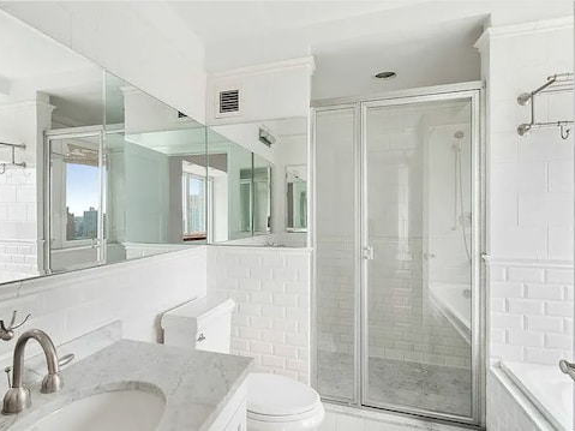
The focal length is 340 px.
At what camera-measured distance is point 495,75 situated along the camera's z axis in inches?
77.5

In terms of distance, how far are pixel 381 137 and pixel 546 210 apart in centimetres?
101

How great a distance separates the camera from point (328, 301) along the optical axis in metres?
2.40

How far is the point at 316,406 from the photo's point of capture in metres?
1.62

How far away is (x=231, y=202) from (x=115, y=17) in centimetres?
132

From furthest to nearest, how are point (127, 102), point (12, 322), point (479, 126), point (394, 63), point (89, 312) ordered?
point (394, 63) > point (479, 126) > point (127, 102) > point (89, 312) > point (12, 322)

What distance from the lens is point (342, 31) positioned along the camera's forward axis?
7.04 ft

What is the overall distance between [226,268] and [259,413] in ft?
3.37

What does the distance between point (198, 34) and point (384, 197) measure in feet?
5.47

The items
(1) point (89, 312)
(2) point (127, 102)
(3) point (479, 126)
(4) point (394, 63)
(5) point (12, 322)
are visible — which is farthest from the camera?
(4) point (394, 63)

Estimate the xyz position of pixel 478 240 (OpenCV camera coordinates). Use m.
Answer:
(1.15, 0.15, 2.13)

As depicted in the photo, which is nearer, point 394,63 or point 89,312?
point 89,312

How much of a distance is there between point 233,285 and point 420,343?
1.35 meters

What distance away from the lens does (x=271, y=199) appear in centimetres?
241

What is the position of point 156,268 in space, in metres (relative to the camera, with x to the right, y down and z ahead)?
(-0.72, 0.29, 1.80)

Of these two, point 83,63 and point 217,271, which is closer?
point 83,63

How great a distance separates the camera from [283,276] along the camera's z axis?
7.50 ft

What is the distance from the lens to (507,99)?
1.96 m

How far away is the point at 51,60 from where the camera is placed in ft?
3.92

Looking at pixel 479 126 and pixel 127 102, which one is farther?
pixel 479 126

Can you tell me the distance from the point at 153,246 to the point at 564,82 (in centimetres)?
234

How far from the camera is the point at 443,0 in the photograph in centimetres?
198

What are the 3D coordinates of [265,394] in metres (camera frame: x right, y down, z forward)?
(-0.11, 0.89, 1.68)
